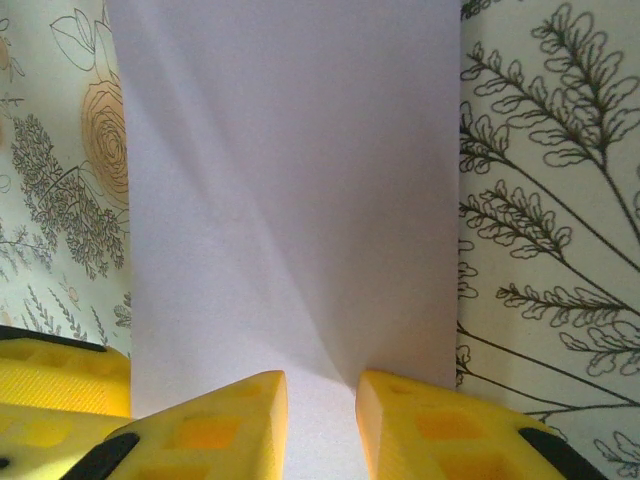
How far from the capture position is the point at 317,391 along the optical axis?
0.326 feet

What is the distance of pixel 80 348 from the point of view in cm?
13.6

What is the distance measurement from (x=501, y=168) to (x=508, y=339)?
3.0cm

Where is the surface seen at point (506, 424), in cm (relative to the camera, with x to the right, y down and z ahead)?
(3.0, 3.1, 6.4)

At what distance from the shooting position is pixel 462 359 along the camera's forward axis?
75mm

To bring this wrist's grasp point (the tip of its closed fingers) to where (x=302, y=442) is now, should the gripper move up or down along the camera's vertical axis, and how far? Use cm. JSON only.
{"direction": "down", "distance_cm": 2.0}

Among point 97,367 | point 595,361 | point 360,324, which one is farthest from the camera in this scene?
point 97,367

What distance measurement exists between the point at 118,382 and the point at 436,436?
0.10 m

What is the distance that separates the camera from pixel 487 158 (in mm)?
63

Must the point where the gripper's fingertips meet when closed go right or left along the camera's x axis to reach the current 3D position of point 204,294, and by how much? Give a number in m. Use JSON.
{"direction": "left", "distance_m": 0.036}

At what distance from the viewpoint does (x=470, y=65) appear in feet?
0.20

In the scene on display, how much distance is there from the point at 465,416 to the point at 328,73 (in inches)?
2.68

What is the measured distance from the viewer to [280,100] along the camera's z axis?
0.269 feet

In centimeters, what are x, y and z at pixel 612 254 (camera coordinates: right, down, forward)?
(4.3, 0.2, 5.7)

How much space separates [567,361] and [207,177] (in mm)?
88

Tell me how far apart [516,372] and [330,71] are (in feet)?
0.21

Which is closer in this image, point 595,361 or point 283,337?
point 595,361

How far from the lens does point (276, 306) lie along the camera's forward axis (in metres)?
0.10

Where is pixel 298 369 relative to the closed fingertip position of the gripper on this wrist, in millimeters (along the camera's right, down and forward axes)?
(-8, -2, 8)

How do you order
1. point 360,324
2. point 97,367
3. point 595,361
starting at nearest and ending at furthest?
point 595,361, point 360,324, point 97,367

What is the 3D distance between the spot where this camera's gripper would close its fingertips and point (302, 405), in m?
0.01

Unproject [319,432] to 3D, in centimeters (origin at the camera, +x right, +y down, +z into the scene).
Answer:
(-0.1, 5.1, 10.3)

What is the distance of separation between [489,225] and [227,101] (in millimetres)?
63

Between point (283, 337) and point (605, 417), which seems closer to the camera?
point (605, 417)

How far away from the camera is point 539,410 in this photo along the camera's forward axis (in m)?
0.07

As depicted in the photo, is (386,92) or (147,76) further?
(147,76)

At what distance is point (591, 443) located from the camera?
6.6 cm
